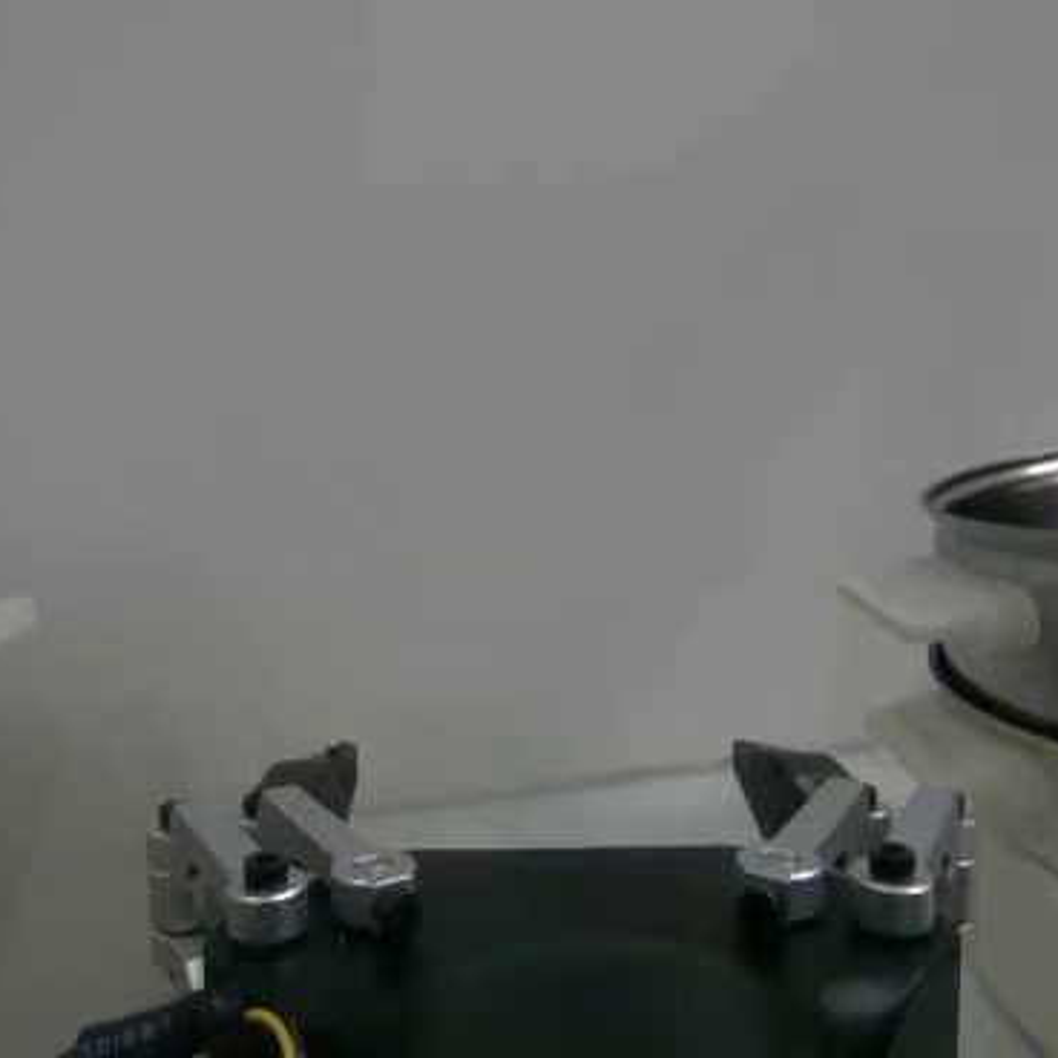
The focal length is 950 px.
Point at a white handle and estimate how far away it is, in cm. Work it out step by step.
Location: (935, 605)
Edges: (840, 592), (1037, 612)
Span in pixels = √((1037 − 840)² + (612 − 592)²) = 198 px
Actual span ≈ 7.4 cm
Distance = focal length × actual span ÷ span in pixels = 950 × 7.4 ÷ 198 = 35.5 cm
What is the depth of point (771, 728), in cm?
70.6
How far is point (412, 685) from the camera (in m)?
0.710
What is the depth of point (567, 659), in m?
0.702
